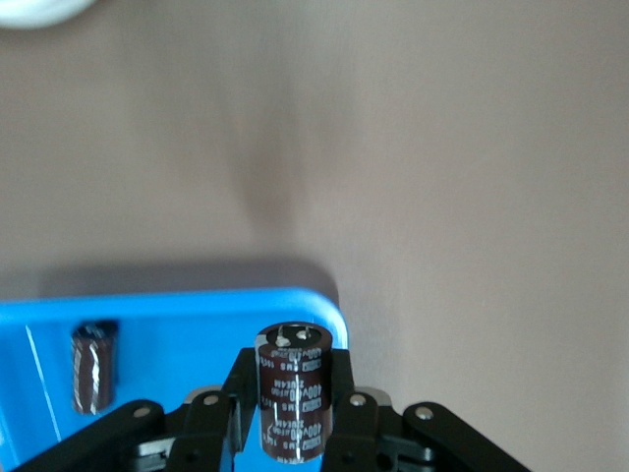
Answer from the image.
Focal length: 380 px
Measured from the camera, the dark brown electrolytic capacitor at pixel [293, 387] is 139 mm away.
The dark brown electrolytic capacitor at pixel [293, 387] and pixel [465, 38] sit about 229 mm from each other.
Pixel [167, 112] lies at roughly 246 mm from the camera.
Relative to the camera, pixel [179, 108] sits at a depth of 246 mm.
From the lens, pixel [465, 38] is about 237 mm away.
